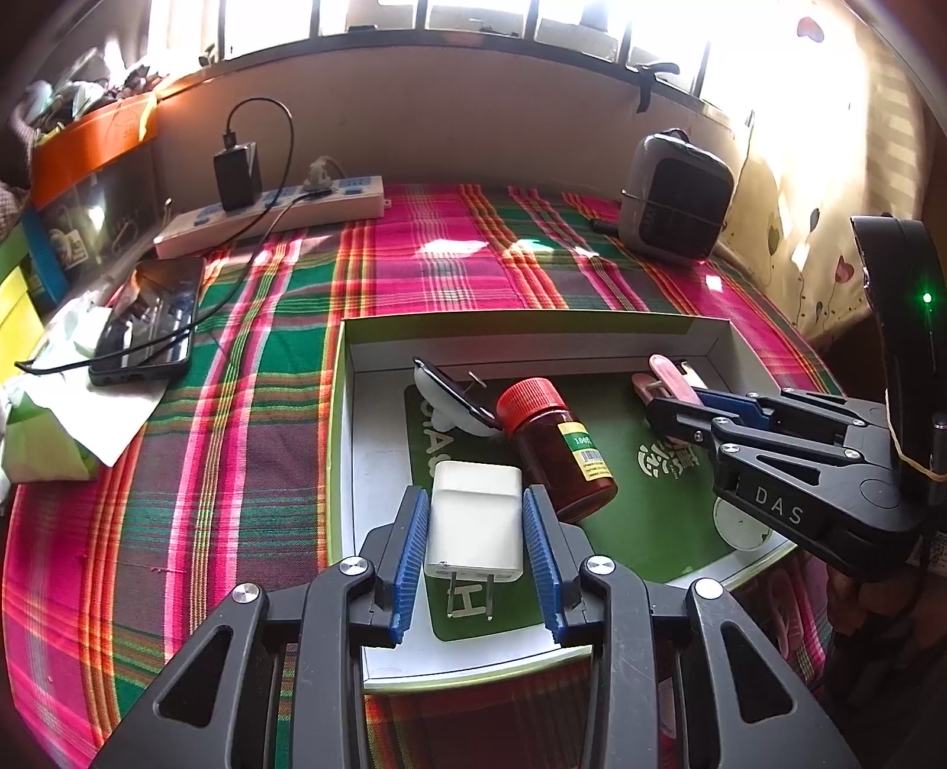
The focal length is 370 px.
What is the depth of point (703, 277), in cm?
33.1
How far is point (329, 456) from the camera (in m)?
0.111
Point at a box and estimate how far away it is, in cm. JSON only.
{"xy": [656, 527], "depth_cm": 14.2}
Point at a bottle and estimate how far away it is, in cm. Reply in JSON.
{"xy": [560, 458], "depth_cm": 12.7}
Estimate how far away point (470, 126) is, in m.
0.376
